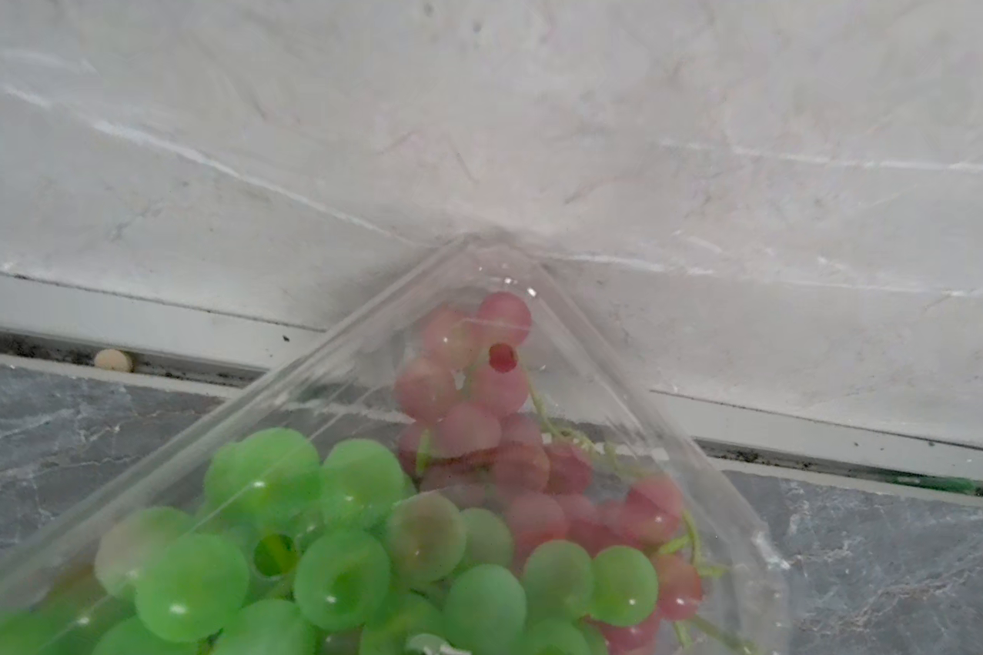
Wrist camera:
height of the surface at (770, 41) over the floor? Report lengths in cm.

around 14.6 centimetres

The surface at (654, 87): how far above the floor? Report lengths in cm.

around 12.9 centimetres

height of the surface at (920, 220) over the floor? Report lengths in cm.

around 12.0 centimetres

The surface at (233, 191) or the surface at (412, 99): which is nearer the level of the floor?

the surface at (233, 191)

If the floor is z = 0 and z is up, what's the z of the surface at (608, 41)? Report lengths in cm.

around 13.4 centimetres

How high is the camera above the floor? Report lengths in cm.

around 20.1 centimetres

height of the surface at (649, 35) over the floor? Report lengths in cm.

around 13.8 centimetres

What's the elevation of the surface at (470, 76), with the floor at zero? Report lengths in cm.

around 11.7 centimetres

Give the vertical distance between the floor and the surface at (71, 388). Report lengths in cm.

around 0.0 centimetres

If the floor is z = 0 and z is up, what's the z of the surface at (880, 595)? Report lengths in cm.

around 0.0 centimetres

